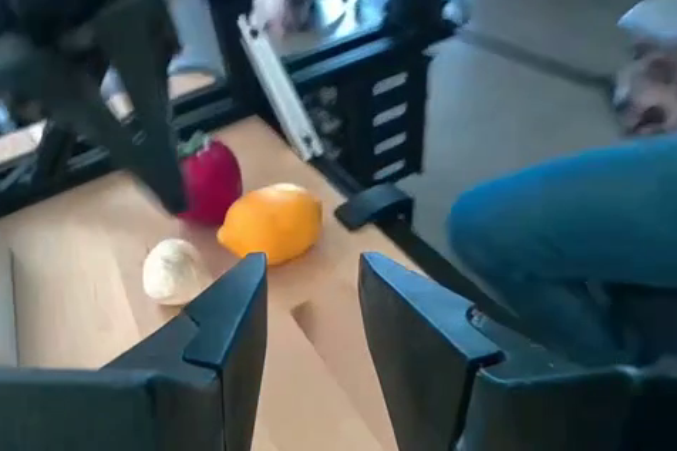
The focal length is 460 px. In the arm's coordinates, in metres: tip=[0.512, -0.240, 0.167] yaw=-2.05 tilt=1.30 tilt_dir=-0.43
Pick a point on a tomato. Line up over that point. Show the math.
Tomato: pixel (212, 174)
Spot straight below the gripper: below the image
Gap right in the image ≈ -0.073 m
Gap up in the image ≈ 0.214 m
Image right, in the arm's axes = (cos(yaw), sin(yaw)) = (cos(-2.05), sin(-2.05)) = (-0.461, -0.887)
Image up, in the arm's axes = (-sin(yaw), cos(yaw)) = (0.887, -0.461)
Move = gap right * image right + gap up * image up = -0.073 * (-0.461, -0.887) + 0.214 * (0.887, -0.461) = (0.223, -0.034) m
Goal = tip + move = (0.512, -0.240) + (0.223, -0.034) = (0.735, -0.274) m
Length of the move = sqrt(0.223^2 + (-0.034)^2) = 0.226 m
Already lined up (within 0.02 m)? 0.226 >= 0.02, so no
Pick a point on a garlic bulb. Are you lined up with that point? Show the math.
Garlic bulb: pixel (174, 271)
Spot straight below the gripper: below the image
Gap right in the image ≈ -0.097 m
Gap up in the image ≈ 0.138 m
Image right, in the arm's axes = (cos(yaw), sin(yaw)) = (cos(-2.05), sin(-2.05)) = (-0.461, -0.887)
Image up, in the arm's axes = (-sin(yaw), cos(yaw)) = (0.887, -0.461)
Move = gap right * image right + gap up * image up = -0.097 * (-0.461, -0.887) + 0.138 * (0.887, -0.461) = (0.167, 0.022) m
Goal = tip + move = (0.512, -0.240) + (0.167, 0.022) = (0.679, -0.218) m
Length of the move = sqrt(0.167^2 + 0.022^2) = 0.168 m
Lined up (within 0.02 m)? 0.168 >= 0.02, so no
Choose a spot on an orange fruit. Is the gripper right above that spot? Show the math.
Orange fruit: pixel (272, 222)
Spot straight below the gripper: below the image
Gap right in the image ≈ -0.030 m
Gap up in the image ≈ 0.164 m
Image right, in the arm's axes = (cos(yaw), sin(yaw)) = (cos(-2.05), sin(-2.05)) = (-0.461, -0.887)
Image up, in the arm's axes = (-sin(yaw), cos(yaw)) = (0.887, -0.461)
Move = gap right * image right + gap up * image up = -0.030 * (-0.461, -0.887) + 0.164 * (0.887, -0.461) = (0.159, -0.049) m
Goal = tip + move = (0.512, -0.240) + (0.159, -0.049) = (0.671, -0.289) m
Length of the move = sqrt(0.159^2 + (-0.049)^2) = 0.166 m
Lined up (within 0.02 m)? 0.166 >= 0.02, so no
